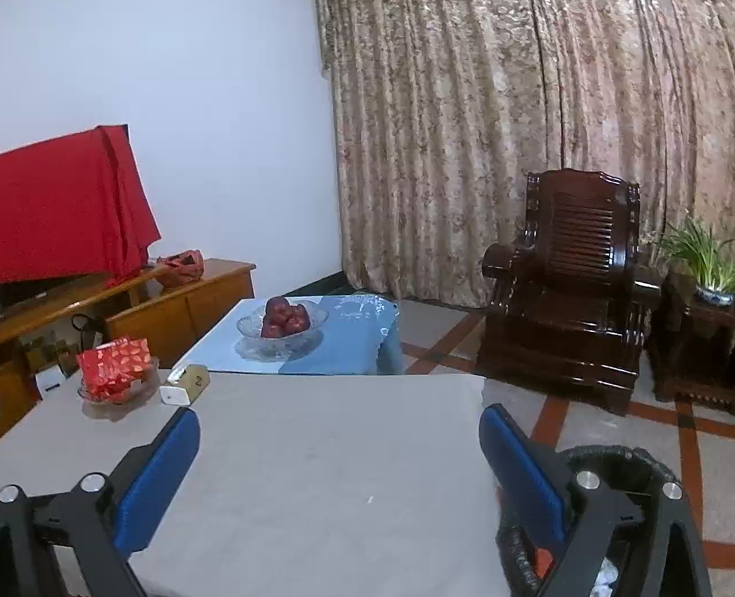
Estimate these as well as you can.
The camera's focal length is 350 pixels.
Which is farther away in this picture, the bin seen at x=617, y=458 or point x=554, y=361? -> Point x=554, y=361 is deeper.
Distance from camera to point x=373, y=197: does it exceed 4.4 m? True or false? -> False
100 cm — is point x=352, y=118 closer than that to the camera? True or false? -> False
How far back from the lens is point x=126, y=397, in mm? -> Estimated at 677 mm.
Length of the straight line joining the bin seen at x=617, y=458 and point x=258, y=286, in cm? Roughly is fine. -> 225 cm
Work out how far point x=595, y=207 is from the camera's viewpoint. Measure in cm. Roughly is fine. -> The camera is 162 cm from point x=595, y=207.
